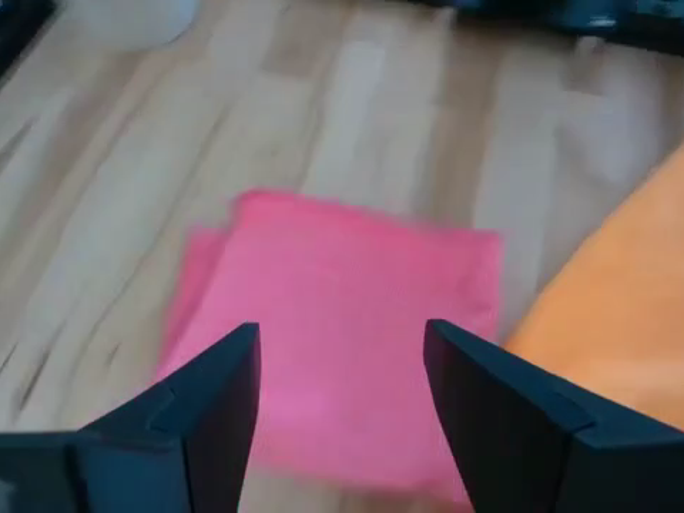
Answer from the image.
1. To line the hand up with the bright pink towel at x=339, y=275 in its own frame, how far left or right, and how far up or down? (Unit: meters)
Move the gripper 0.014 m to the right and 0.045 m down.
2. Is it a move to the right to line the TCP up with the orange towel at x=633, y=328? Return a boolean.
True
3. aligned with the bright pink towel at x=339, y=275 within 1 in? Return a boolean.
False
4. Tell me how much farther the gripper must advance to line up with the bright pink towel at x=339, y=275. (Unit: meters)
Still 0.154 m.
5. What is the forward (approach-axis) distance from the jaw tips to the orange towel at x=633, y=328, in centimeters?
11.1 cm or so.
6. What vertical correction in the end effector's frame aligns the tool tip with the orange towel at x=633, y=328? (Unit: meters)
For the arm to point straight at the orange towel at x=633, y=328, its up/down shift in the end effector's frame is 0.056 m down.
